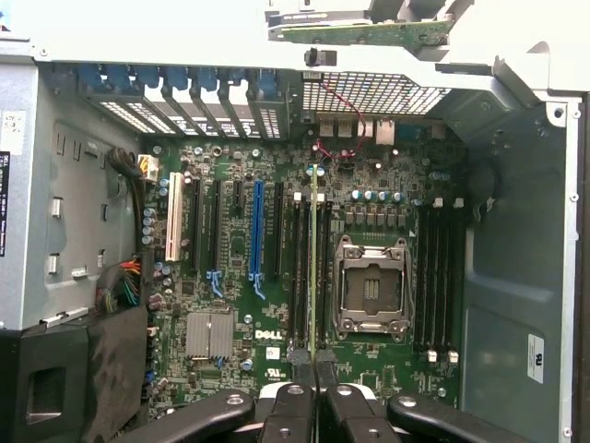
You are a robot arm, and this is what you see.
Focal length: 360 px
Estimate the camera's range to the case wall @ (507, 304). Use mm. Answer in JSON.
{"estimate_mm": 287}
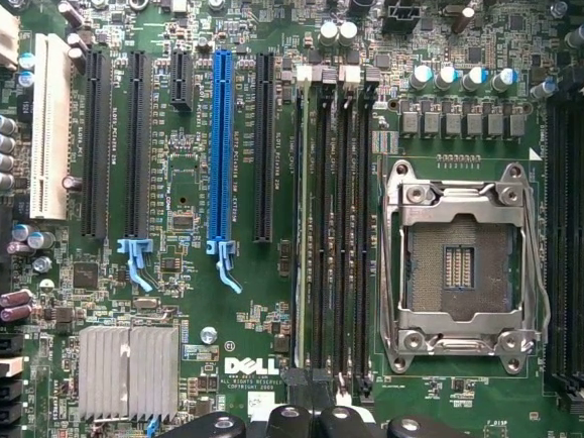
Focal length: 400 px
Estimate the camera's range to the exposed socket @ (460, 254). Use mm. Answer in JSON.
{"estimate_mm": 193}
